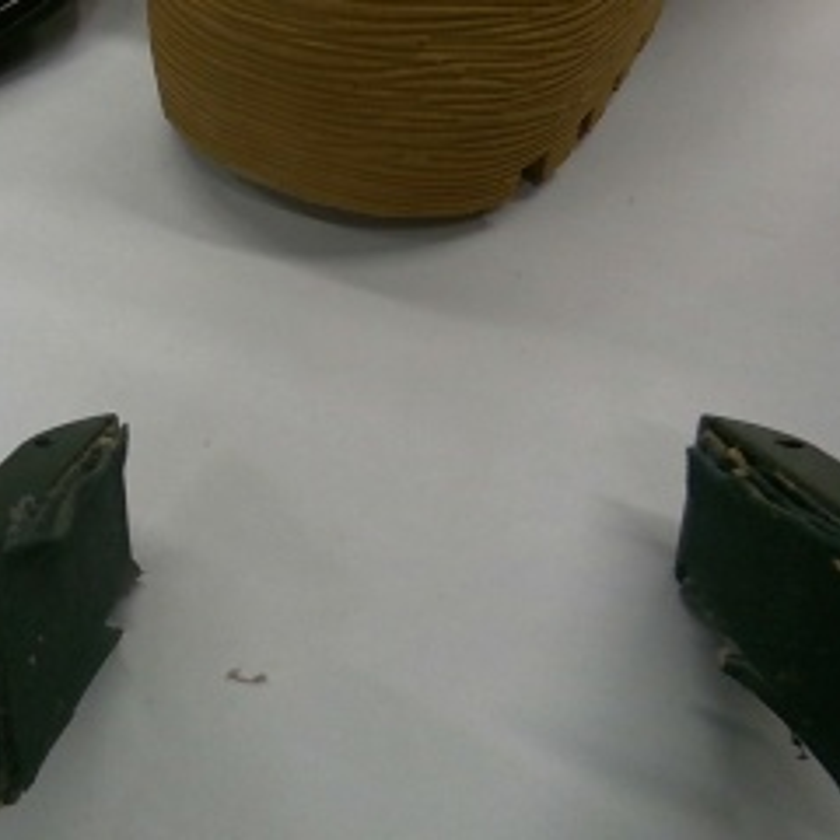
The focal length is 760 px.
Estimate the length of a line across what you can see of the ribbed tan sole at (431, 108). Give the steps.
Physical size ≈ 8.2 cm
Edges: (166, 108), (603, 108)
Size in the image = 603 − 166 = 437 px
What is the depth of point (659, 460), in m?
0.114
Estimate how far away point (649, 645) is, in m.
0.098
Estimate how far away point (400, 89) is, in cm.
11.6
